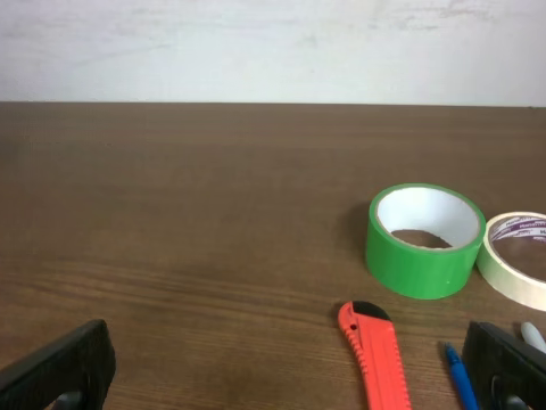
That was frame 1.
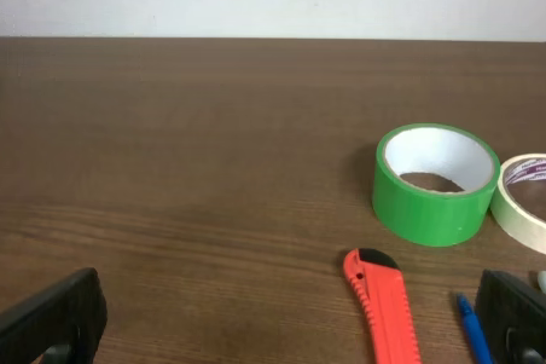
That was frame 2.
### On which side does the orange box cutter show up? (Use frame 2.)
right

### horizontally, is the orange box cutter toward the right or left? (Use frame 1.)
right

